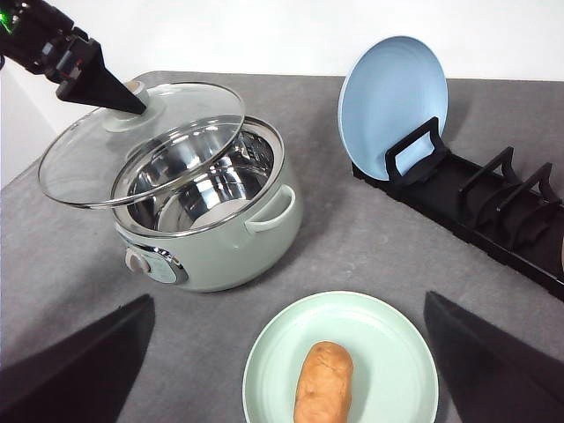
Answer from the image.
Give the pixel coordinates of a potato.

(324, 382)

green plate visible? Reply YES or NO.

YES

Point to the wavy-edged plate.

I can't see the wavy-edged plate here.

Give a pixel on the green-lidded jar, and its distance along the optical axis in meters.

No green-lidded jar in view, so I can't say.

